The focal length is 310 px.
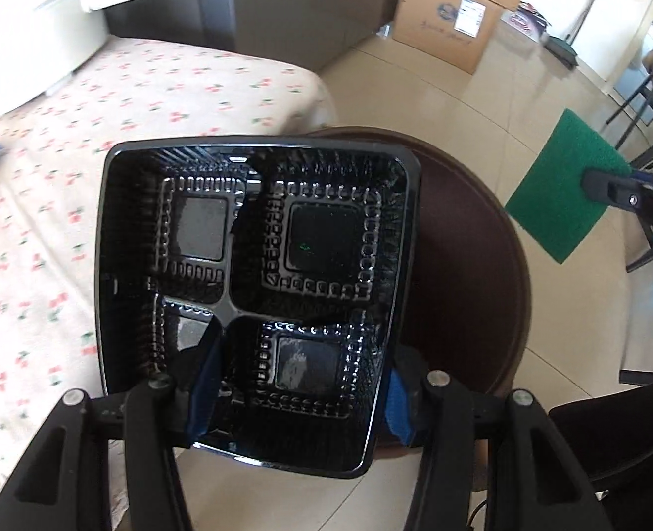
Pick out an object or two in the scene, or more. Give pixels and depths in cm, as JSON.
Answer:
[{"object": "black four-compartment plastic tray", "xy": [261, 280], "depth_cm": 10.8}, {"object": "dark brown round bin", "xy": [484, 251], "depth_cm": 26.9}, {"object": "cherry-print tablecloth", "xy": [113, 97], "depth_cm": 20.0}]

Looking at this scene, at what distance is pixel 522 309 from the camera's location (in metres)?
0.221

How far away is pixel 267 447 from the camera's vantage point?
0.097m

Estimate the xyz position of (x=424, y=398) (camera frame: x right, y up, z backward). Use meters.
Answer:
(0.027, -0.036, -0.074)

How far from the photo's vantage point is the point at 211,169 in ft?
0.324

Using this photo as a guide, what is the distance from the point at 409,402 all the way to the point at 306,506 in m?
0.445

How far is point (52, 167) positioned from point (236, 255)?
0.706ft

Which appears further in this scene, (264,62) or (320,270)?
(264,62)

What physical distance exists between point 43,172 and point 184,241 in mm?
193

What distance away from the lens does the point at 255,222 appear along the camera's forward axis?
10.2 centimetres

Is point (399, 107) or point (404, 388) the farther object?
point (399, 107)

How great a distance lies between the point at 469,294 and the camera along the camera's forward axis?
0.295 metres

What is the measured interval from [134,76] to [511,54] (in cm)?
170.0

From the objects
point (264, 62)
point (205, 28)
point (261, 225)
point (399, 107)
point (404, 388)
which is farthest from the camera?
point (399, 107)

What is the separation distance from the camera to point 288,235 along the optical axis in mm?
106

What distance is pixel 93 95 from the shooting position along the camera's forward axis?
201mm

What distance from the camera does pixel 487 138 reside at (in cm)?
69.9

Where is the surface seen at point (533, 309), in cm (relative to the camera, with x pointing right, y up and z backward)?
(44.7, -10.1, -54.0)
